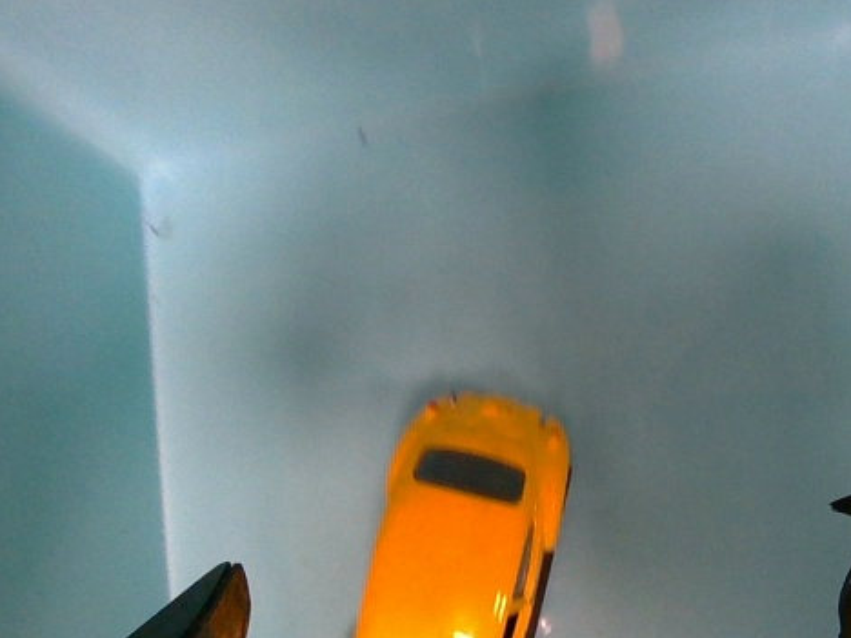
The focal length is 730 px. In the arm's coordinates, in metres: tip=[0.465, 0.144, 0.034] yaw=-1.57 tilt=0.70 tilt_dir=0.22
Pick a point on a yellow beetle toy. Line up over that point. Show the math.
Yellow beetle toy: pixel (450, 606)
Spot straight below the gripper: (548, 555)
Gap right in the picture ≈ -0.021 m
Gap up in the picture ≈ -0.011 m
Picture right, in the arm's axes = (cos(yaw), sin(yaw)) = (cos(-1.57), sin(-1.57)) = (0.001, -1.000)
Picture up, in the arm's axes = (-sin(yaw), cos(yaw)) = (1.000, 0.001)
Move = gap right · picture right + gap up · picture up = -0.021 · (0.001, -1.000) + (-0.011) · (1.000, 0.001) = (-0.011, 0.021) m
Goal = tip + move = (0.465, 0.144) + (-0.011, 0.021) = (0.454, 0.165) m
Length of the move = √((-0.011)² + 0.021²) = 0.024 m
Lined up before moving (within 0.02 m)? 0.024 ≥ 0.02, so no
